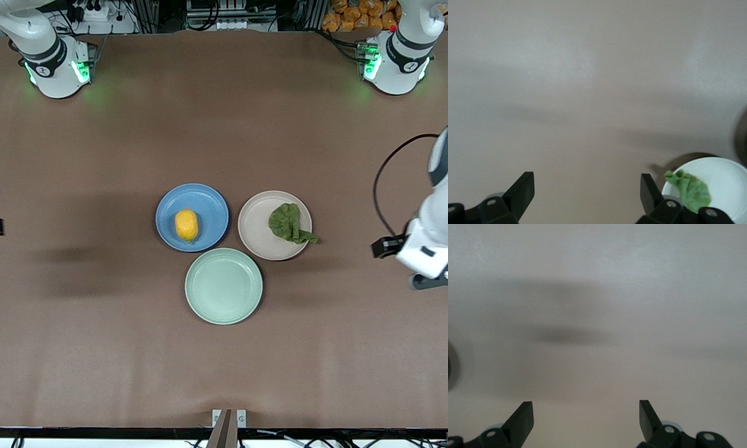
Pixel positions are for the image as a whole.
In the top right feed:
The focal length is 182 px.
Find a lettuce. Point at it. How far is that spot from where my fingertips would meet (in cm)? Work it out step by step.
Where the fingertips would meet: at (587, 182), depth ≈ 16.4 cm
Lettuce: at (691, 189), depth ≈ 40.0 cm
Forward = object depth − fingertip depth = 40.0 − 16.4 = 23.6 cm
Right of the fingertips ≈ 21.7 cm
Down from the fingertips ≈ 10.6 cm
Distance = √(forward² + right² + down²) = √(23.6² + 21.7² + 10.6²) = 33.8 cm
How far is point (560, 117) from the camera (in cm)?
41.3
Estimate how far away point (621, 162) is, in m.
0.418
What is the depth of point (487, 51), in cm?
40.0
